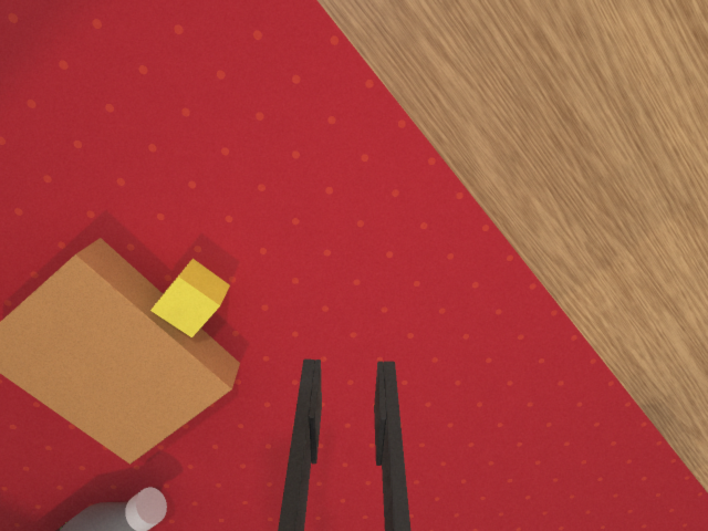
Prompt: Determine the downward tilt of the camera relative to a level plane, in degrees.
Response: 67

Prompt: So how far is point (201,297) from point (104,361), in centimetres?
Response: 9

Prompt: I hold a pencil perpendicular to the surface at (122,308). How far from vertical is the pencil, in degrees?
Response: 0

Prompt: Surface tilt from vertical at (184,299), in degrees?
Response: 90

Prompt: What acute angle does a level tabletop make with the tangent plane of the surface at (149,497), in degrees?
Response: 90

